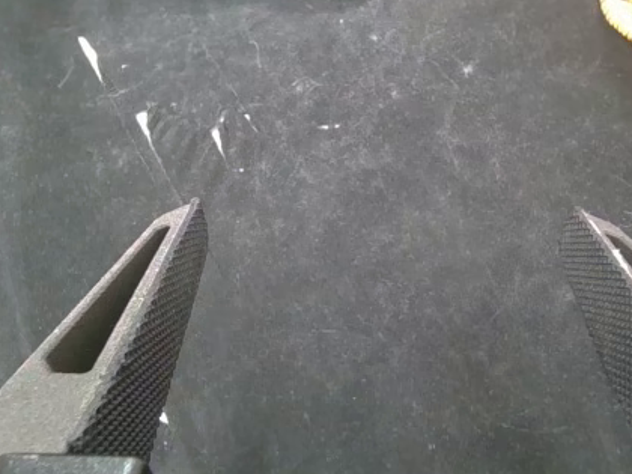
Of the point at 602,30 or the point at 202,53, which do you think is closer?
the point at 602,30

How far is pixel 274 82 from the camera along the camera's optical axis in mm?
261

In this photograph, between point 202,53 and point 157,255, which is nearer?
point 157,255

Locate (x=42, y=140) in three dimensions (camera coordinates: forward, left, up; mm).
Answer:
(277, 149, 53)

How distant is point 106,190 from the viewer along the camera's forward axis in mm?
257

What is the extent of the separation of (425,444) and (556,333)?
0.067 metres

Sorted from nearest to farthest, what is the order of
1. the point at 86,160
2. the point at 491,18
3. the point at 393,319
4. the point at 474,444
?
the point at 474,444, the point at 393,319, the point at 491,18, the point at 86,160

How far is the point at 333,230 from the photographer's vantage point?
22.2 centimetres

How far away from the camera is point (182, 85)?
0.894 ft

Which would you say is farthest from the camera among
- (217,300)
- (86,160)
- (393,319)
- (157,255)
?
(86,160)

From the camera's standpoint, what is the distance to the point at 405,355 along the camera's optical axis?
0.641 feet

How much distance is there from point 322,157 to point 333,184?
0.016 metres

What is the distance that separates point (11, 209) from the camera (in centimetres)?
26.5

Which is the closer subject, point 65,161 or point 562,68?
point 562,68

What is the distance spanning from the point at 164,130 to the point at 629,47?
234 mm

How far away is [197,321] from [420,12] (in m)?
0.194

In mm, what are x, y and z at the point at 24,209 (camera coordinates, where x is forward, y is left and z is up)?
(263, 151, 14)

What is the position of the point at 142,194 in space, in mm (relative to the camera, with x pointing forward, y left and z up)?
(252, 87, 21)

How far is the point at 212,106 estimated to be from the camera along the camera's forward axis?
0.864 ft

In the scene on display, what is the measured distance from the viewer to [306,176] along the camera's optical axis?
0.236 meters

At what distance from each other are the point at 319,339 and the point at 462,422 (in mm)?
65

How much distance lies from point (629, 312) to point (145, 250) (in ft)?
0.333

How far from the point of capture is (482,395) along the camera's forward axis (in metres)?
0.183
